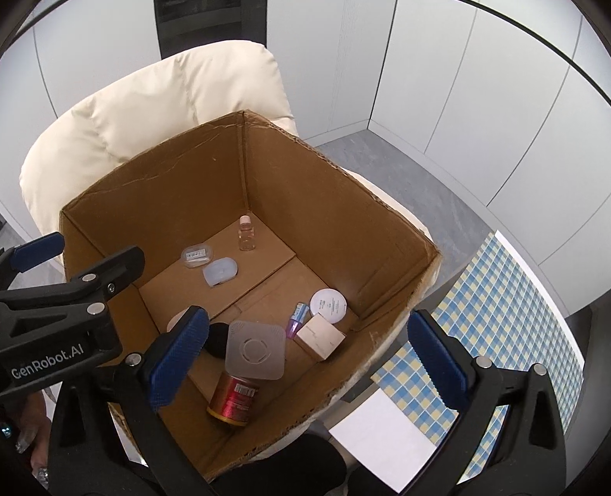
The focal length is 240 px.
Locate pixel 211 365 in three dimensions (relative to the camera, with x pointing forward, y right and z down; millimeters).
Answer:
(302, -138, 173)

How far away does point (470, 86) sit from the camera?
0.725m

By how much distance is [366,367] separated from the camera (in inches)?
5.34

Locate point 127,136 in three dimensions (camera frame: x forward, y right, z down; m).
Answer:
(0.272, -0.285, -0.176)

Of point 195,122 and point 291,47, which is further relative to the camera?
point 291,47

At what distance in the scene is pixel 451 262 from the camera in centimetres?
92.3

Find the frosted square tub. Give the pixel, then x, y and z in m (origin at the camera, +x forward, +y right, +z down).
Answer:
[254,355], at (0.293, -0.068, 0.144)

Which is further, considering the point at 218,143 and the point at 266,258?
the point at 266,258

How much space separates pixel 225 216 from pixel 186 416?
1.085 feet

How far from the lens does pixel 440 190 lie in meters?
1.159

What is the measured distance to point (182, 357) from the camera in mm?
82

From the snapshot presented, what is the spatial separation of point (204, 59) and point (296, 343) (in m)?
0.493

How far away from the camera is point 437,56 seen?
74.7 centimetres

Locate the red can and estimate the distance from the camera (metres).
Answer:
(233, 400), 0.243 metres

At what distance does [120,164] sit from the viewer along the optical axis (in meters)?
0.291

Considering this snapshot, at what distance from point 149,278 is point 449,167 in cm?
139.0

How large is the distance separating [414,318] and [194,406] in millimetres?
277

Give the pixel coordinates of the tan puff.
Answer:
(178, 320)

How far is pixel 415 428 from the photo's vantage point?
9.46 inches

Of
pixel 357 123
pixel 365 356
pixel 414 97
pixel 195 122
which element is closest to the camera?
pixel 365 356
